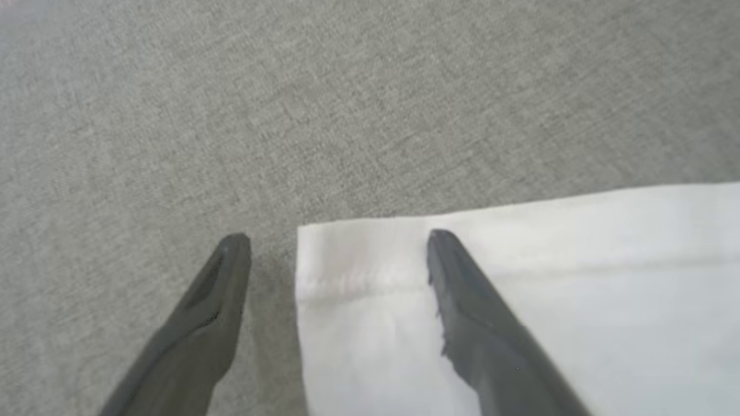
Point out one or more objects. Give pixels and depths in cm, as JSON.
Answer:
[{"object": "white sleeve", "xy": [575, 334], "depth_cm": 9.2}]

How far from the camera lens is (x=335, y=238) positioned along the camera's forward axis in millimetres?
103

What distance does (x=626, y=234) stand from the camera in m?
0.096

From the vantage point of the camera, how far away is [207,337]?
3.00 inches

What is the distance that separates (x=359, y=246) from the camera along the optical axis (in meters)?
0.101

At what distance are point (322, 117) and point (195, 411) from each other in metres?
0.071

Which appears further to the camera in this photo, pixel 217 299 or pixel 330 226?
pixel 330 226

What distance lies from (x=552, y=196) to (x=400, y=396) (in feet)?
0.175

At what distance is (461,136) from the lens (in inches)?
4.27

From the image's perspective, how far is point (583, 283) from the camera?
0.312 feet

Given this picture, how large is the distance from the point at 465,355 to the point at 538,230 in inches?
1.32

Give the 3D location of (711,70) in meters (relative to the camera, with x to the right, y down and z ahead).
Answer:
(0.082, -0.033, 0.110)

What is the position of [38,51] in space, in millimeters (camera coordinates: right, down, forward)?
(-104, -49, 129)

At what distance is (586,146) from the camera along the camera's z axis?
10.6 cm

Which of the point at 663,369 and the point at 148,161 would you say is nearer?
the point at 663,369

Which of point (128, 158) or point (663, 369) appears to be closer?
point (663, 369)

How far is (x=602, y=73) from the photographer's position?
0.111m

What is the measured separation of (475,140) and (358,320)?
0.050m
